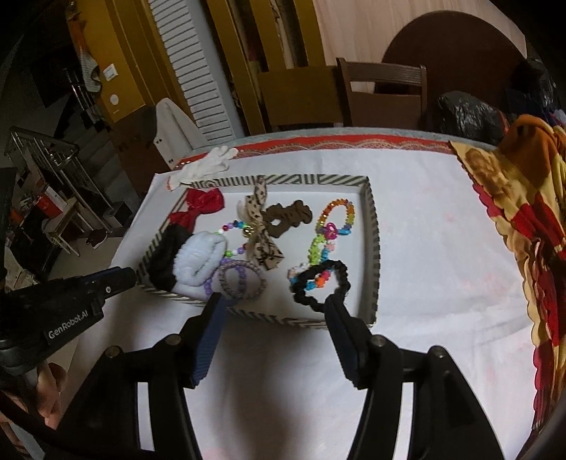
| farther of the point at x=125, y=227 and the black scrunchie @ x=320, y=283 | the point at x=125, y=227 |
| less depth (the point at x=434, y=152 vs the point at x=240, y=332) | the point at x=240, y=332 |
| how much farther the point at x=182, y=174 is than the point at x=359, y=354 | 42.3 centimeters |
| depth to the point at x=160, y=306 | 27.9 centimeters |
| d(the black scrunchie @ x=320, y=283, the point at x=196, y=247) | 16.5 centimeters |
